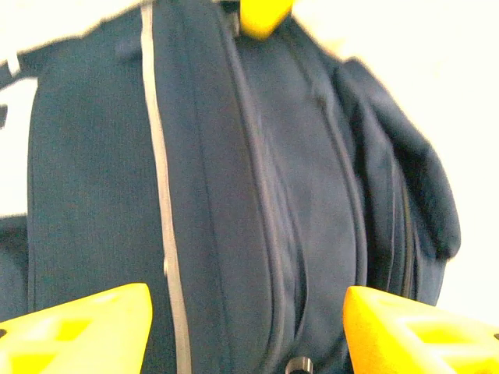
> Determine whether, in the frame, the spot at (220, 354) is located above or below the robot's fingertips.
Below
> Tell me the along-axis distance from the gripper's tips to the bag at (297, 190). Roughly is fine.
3 inches
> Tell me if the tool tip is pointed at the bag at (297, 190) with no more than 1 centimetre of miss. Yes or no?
No
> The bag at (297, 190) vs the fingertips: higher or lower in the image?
Higher
